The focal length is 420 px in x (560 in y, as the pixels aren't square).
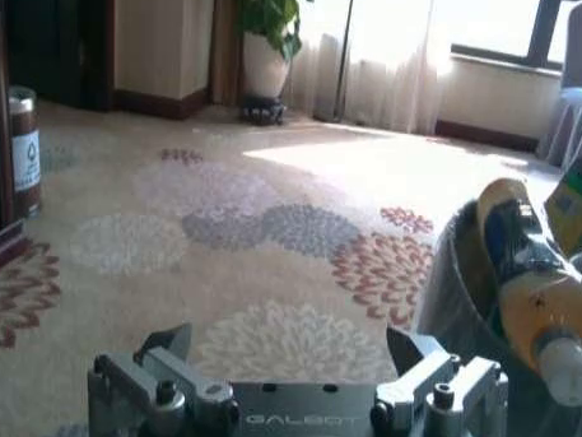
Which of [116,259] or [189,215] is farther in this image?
[189,215]

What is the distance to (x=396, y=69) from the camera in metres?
3.19

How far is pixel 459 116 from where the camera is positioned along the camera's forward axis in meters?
3.32

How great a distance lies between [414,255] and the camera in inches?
56.20

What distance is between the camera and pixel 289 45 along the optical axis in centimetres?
256.9

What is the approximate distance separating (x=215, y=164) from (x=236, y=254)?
722 mm

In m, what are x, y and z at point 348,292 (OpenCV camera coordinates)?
(0.156, 0.151, 1.162)

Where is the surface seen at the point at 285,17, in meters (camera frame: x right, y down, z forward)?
(-0.033, -0.918, 2.489)

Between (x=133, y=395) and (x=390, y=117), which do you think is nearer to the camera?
(x=133, y=395)

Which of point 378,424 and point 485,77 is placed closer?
point 378,424

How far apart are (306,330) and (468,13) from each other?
118.39 inches

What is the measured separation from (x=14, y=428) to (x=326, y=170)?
1.61 m

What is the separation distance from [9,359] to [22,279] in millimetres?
248

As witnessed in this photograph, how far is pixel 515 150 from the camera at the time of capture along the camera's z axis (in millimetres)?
3294

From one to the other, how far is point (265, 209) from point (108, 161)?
28.28 inches

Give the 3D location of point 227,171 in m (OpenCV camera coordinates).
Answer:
(-0.287, -0.160, 1.841)

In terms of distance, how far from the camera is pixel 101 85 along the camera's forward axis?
7.663 ft

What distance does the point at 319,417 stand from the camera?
0.13 m

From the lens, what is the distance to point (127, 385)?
0.461ft

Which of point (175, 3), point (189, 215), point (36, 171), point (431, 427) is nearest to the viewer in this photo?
point (431, 427)

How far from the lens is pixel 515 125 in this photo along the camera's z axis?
3.30m

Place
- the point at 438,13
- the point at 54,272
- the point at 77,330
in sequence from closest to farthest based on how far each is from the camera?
1. the point at 77,330
2. the point at 54,272
3. the point at 438,13

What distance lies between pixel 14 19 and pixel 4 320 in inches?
81.14
